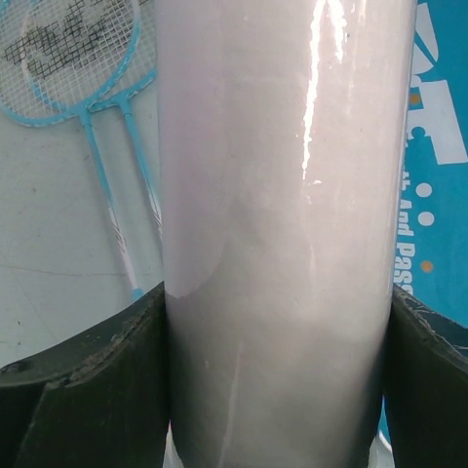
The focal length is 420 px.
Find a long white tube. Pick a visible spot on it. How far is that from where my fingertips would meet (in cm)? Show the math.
Where the fingertips would meet: pixel (279, 285), depth ≈ 14.9 cm
Long white tube: pixel (288, 146), depth ≈ 8.7 cm
Ahead = object depth − fingertip depth = 8.7 − 14.9 = -6.2 cm
Right of the fingertips ≈ 0.2 cm
Down from the fingertips ≈ -3.6 cm
Total distance = √(ahead² + right² + down²) = √((-6.2)² + 0.2² + (-3.6)²) = 7.2 cm
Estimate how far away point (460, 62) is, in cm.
36.3
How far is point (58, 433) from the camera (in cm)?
6.2
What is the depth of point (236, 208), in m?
0.090
